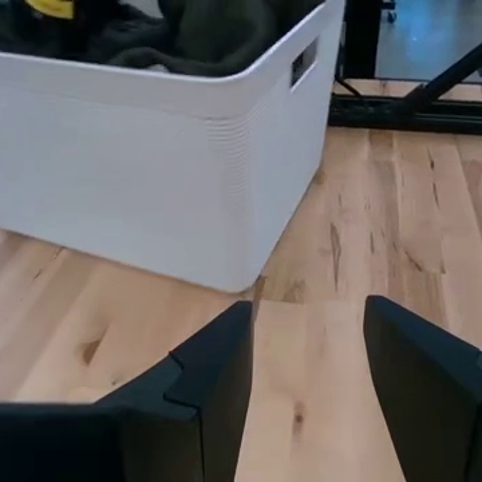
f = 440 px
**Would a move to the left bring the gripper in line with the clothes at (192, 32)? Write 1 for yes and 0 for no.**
1

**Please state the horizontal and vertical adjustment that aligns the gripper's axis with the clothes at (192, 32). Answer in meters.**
left by 0.078 meters; up by 0.098 meters

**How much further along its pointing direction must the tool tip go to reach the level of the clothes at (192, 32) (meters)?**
~0.295 meters

